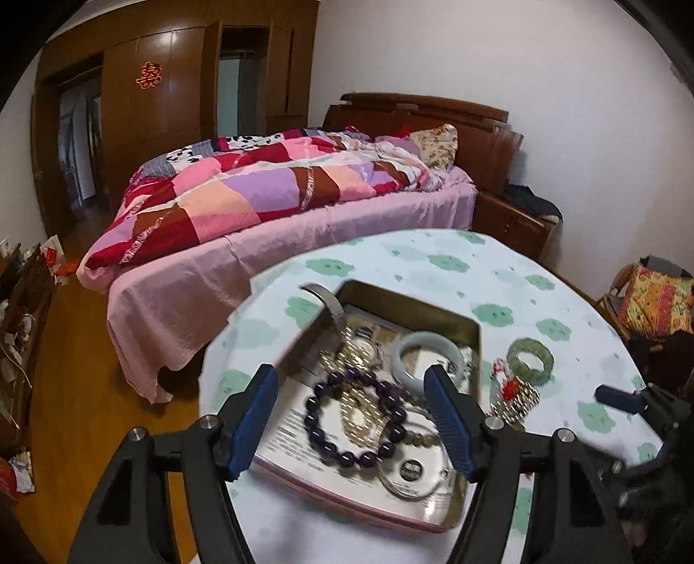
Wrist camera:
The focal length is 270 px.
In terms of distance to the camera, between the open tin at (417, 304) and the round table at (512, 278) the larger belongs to the round table.
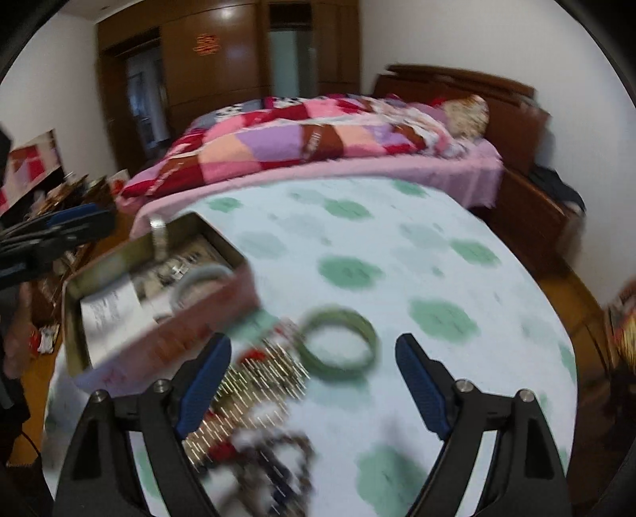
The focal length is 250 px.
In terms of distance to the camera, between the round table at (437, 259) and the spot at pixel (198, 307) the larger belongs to the round table at (437, 259).
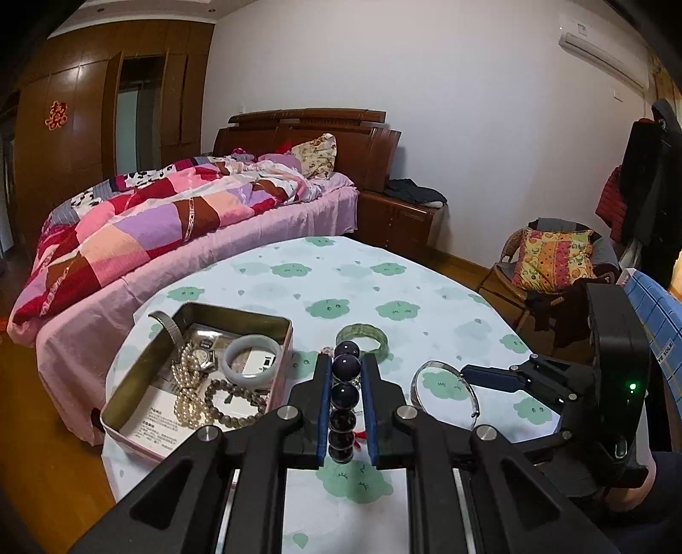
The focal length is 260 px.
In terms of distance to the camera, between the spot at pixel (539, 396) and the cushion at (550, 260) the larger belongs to the cushion at (550, 260).
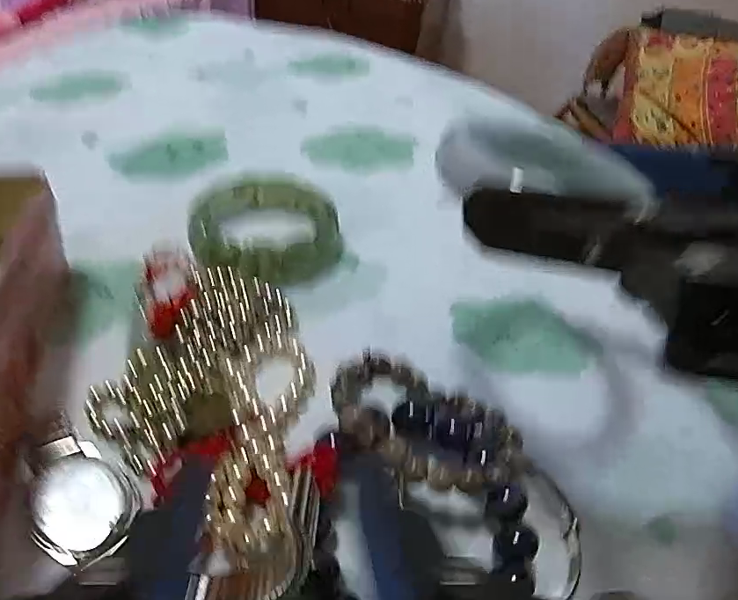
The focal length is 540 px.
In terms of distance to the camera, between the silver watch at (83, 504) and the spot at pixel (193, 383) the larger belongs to the spot at pixel (193, 383).
